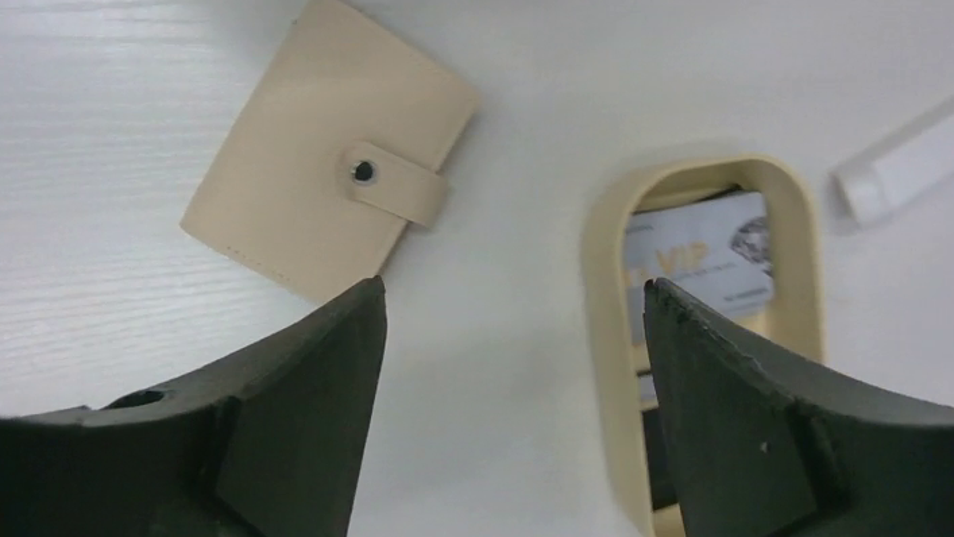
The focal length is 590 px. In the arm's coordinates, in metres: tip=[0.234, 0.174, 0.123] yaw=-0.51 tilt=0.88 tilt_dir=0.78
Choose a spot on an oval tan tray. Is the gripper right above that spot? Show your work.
Oval tan tray: pixel (605, 302)
Spot straight below the gripper: (435, 250)
Error right in the image ~ 0.069 m
Error up in the image ~ -0.023 m
Image right, in the arm's axes = (cos(yaw), sin(yaw)) = (cos(-0.51), sin(-0.51)) = (0.873, -0.488)
Image up, in the arm's axes = (-sin(yaw), cos(yaw)) = (0.488, 0.873)
Move = error right * image right + error up * image up = 0.069 * (0.873, -0.488) + (-0.023) * (0.488, 0.873) = (0.049, -0.054) m
New position = tip + move = (0.234, 0.174) + (0.049, -0.054) = (0.283, 0.120) m
Distance to move = sqrt(0.049**2 + (-0.054)**2) = 0.073 m
Lined up (within 0.02 m)? 0.073 >= 0.02, so no
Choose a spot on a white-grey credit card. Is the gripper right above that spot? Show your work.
White-grey credit card: pixel (699, 248)
Spot straight below the gripper: (435, 250)
Error right in the image ~ 0.121 m
Error up in the image ~ -0.002 m
Image right, in the arm's axes = (cos(yaw), sin(yaw)) = (cos(-0.51), sin(-0.51)) = (0.873, -0.488)
Image up, in the arm's axes = (-sin(yaw), cos(yaw)) = (0.488, 0.873)
Move = error right * image right + error up * image up = 0.121 * (0.873, -0.488) + (-0.002) * (0.488, 0.873) = (0.105, -0.061) m
New position = tip + move = (0.234, 0.174) + (0.105, -0.061) = (0.339, 0.113) m
Distance to move = sqrt(0.105**2 + (-0.061)**2) = 0.121 m
Lined up (within 0.02 m)? 0.121 >= 0.02, so no
